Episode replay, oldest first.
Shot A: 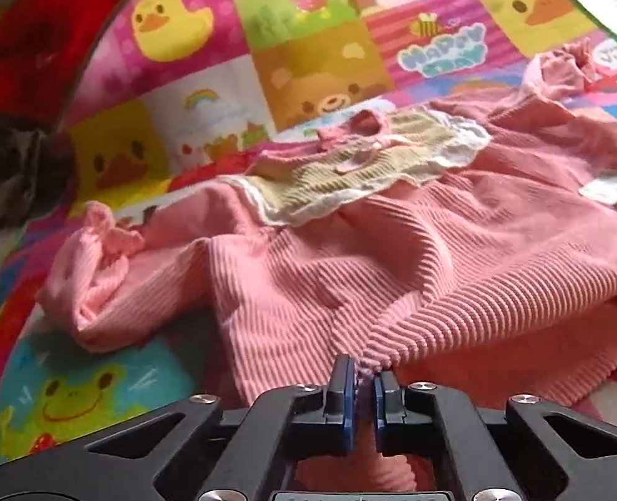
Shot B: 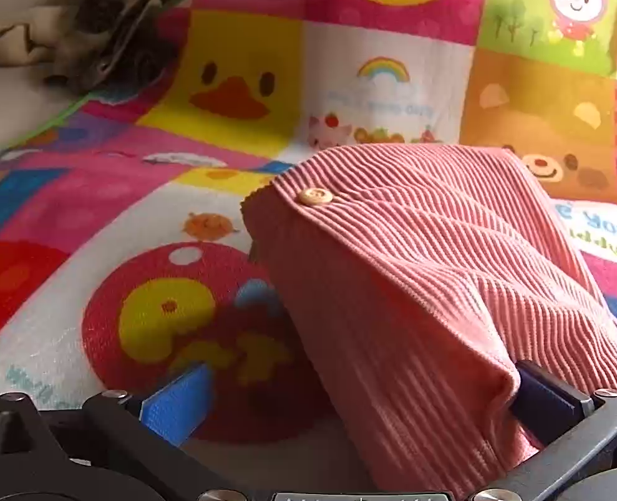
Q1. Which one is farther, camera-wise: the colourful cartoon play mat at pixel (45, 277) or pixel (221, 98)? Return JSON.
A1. {"answer": "pixel (221, 98)"}

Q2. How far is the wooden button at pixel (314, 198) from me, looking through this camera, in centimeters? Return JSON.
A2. {"answer_cm": 17.2}

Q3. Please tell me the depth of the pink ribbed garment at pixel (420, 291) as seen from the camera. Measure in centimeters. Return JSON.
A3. {"answer_cm": 13.4}

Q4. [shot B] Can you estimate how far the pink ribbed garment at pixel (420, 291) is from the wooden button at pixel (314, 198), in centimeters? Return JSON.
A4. {"answer_cm": 5.7}

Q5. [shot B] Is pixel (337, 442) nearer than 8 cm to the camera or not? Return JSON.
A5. {"answer": false}

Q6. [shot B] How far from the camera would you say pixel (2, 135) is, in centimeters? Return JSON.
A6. {"answer_cm": 50.5}

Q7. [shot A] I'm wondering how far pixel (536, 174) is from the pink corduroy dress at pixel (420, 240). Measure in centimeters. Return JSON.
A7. {"answer_cm": 14.1}

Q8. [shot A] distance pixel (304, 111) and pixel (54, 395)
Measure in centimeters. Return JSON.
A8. {"answer_cm": 55.6}

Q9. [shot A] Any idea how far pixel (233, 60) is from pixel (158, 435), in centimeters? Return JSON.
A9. {"answer_cm": 67.4}

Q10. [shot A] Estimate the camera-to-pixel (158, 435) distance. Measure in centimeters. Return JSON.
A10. {"answer_cm": 8.6}

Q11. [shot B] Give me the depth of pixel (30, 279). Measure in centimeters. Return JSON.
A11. {"answer_cm": 22.2}

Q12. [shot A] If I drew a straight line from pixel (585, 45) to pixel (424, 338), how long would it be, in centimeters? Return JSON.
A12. {"answer_cm": 54.3}

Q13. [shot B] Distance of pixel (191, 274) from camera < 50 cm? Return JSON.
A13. {"answer": true}

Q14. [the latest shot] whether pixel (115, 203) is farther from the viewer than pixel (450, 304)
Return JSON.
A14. {"answer": true}

